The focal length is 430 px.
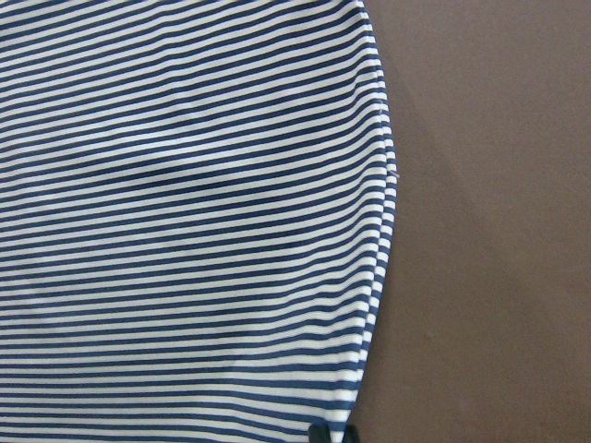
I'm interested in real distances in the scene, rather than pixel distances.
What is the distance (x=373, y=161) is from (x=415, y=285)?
0.064m

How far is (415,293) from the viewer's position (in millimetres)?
209

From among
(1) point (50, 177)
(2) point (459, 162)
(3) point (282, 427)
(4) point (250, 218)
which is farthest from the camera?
(1) point (50, 177)

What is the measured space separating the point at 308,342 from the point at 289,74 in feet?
0.452

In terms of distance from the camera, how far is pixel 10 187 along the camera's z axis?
261 mm

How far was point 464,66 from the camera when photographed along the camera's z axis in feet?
0.670

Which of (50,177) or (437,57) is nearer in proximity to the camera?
(437,57)

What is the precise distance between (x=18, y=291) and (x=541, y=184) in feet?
0.961

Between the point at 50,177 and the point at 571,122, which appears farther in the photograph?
the point at 50,177

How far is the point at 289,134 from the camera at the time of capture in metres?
0.225

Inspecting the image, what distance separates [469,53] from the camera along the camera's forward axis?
20.4cm

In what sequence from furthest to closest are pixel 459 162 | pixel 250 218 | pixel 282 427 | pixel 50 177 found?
pixel 50 177
pixel 250 218
pixel 459 162
pixel 282 427

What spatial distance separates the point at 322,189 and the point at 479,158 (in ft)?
0.251

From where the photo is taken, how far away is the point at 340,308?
18.8cm

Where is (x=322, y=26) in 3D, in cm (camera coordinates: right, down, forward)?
(1.4, -10.2, 22.3)

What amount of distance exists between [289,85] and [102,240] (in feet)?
0.450

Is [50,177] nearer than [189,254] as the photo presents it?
No

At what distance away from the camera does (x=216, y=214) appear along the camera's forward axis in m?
0.230

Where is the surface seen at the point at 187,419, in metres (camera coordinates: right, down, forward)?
(-0.054, 0.099, 0.211)

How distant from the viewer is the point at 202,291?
0.227 meters

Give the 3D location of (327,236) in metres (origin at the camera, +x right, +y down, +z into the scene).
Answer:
(0.015, 0.008, 0.212)

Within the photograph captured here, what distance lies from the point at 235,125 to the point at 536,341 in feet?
0.602

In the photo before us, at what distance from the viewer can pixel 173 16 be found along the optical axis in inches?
9.47
